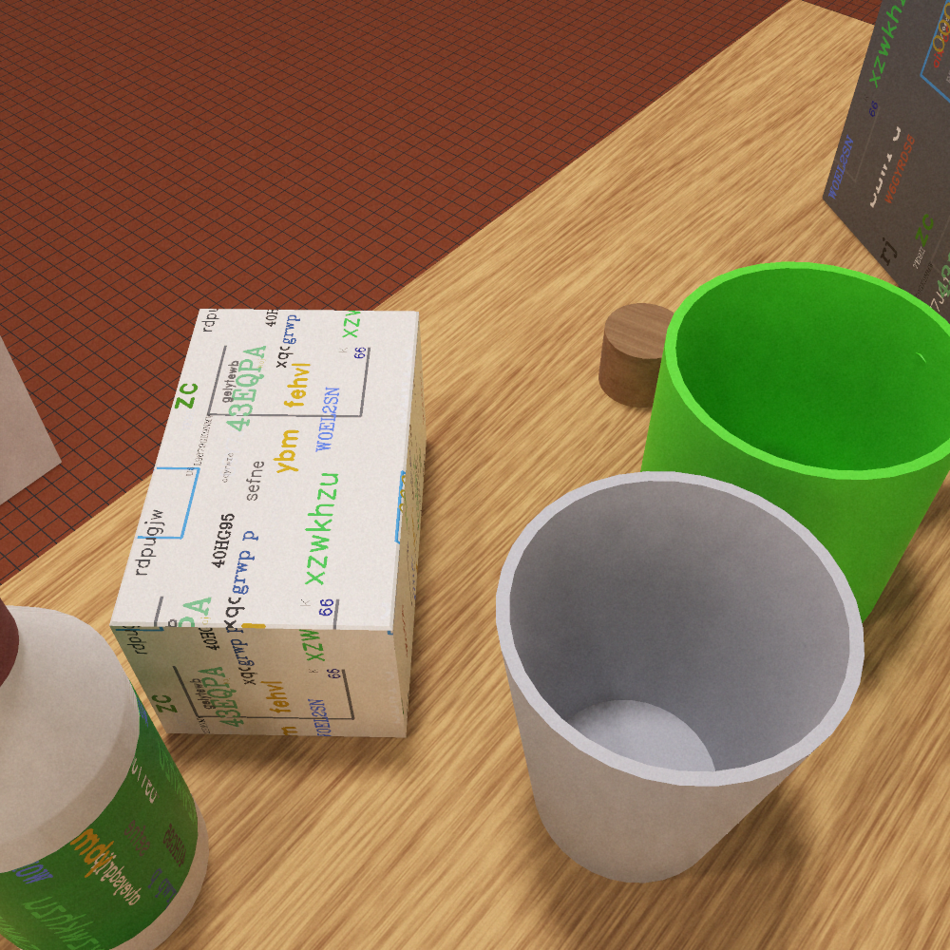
**i need the depth for point 866,73**
~0.426 metres.

**Estimate how far from the lens the cylinder near 634,352 is.**
~0.377 metres.

**If I'm looking through this camera, how far away is point 275,546?**
~0.276 metres.

**What distance is the cup near 669,663 from the camera at?**
~0.296 metres.

**Which is the more faraway one, the box near 283,528 or point 152,467?**
Point 152,467.

**What's the range from the camera to point 637,76?**
~2.072 metres.

